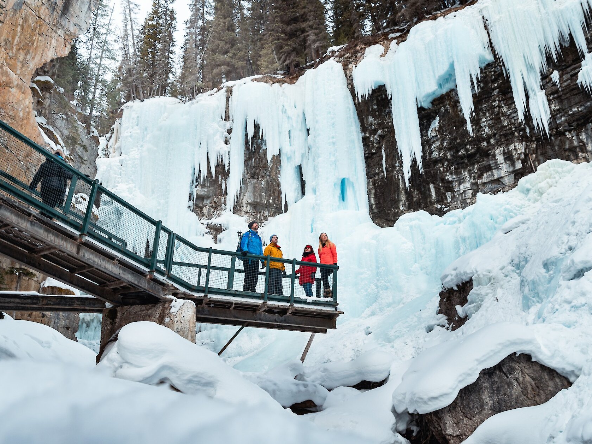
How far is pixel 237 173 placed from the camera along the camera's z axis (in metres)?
22.3

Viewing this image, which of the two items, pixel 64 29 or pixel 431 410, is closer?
pixel 431 410

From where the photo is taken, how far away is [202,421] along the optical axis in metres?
1.07

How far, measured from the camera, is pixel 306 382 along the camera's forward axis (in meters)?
9.01

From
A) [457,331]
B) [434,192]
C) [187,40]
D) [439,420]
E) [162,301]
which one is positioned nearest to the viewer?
[439,420]

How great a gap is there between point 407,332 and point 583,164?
6318 millimetres

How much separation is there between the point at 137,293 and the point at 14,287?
10579 millimetres

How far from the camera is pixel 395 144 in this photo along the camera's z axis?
1965cm

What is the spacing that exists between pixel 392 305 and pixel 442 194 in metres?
5.28

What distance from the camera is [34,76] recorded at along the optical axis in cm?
2191

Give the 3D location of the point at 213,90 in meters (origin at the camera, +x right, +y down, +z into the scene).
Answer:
(-4.17, -6.65, 24.29)

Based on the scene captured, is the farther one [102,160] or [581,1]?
[102,160]

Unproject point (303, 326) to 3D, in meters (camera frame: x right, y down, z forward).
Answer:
(0.16, 2.01, 9.16)

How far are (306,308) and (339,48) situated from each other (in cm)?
1574

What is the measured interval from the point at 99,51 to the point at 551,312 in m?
38.5

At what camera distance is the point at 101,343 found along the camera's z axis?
797cm

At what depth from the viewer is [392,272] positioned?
54.0 feet

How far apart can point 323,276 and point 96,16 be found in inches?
1393

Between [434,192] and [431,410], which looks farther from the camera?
[434,192]

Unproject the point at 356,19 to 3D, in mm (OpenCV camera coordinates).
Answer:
(3056, -10174, 23992)

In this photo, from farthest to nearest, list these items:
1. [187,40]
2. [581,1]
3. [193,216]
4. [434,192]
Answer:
[187,40], [193,216], [434,192], [581,1]

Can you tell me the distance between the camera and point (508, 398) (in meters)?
5.84

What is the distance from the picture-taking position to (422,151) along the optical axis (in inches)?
746
